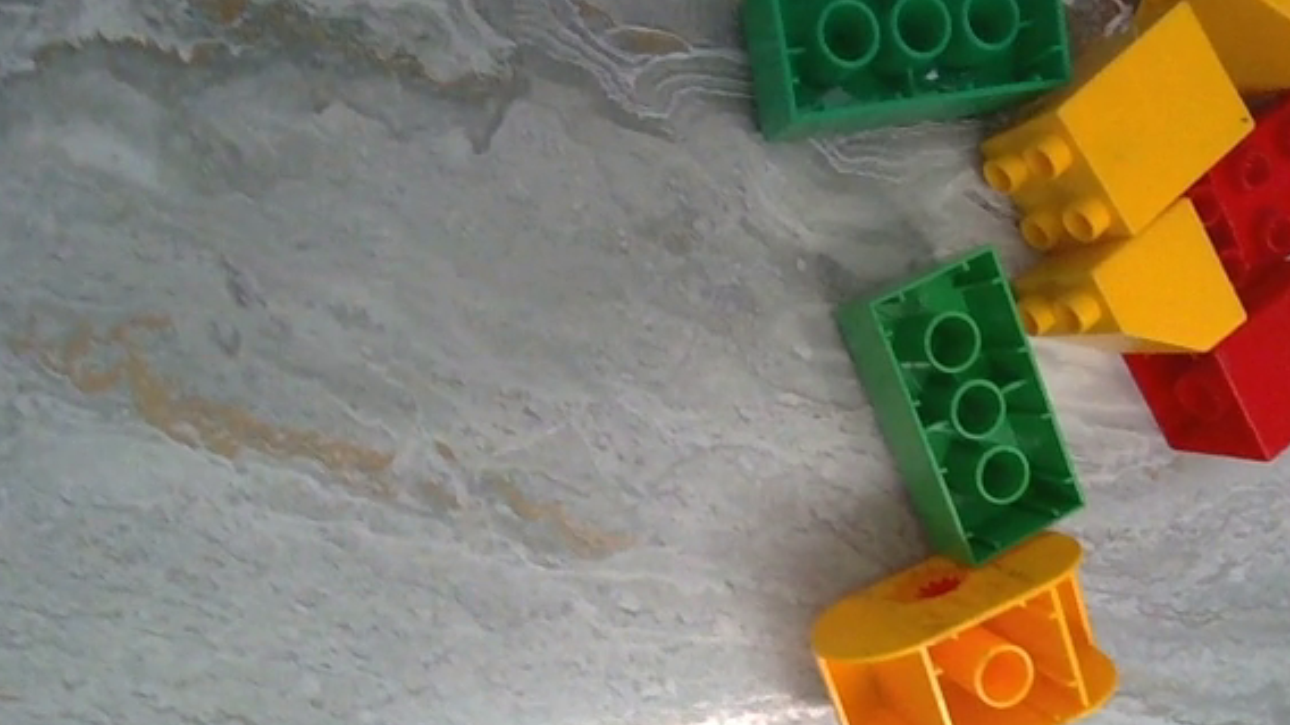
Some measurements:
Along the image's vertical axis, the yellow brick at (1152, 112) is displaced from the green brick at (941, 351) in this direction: up.
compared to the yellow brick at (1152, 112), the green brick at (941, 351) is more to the left in this shot.
